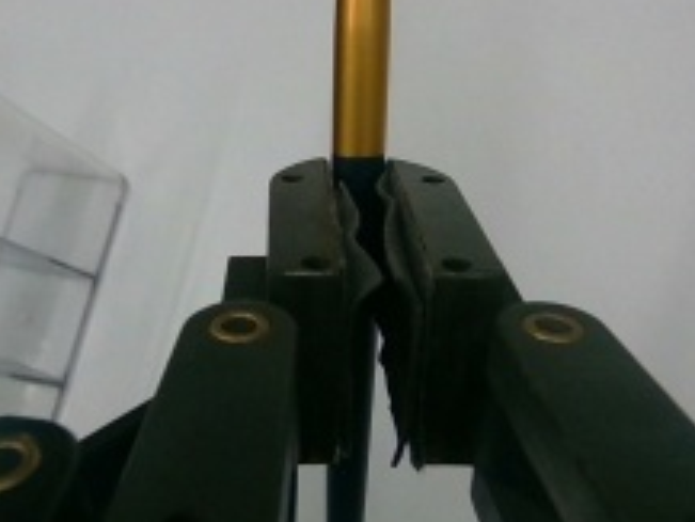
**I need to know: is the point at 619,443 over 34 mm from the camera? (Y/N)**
Y

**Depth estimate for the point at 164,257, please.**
roughly 254 mm

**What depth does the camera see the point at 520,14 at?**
roughly 233 mm

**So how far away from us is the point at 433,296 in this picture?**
roughly 82 mm

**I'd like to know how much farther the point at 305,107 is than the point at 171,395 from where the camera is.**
roughly 186 mm

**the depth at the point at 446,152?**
roughly 228 mm

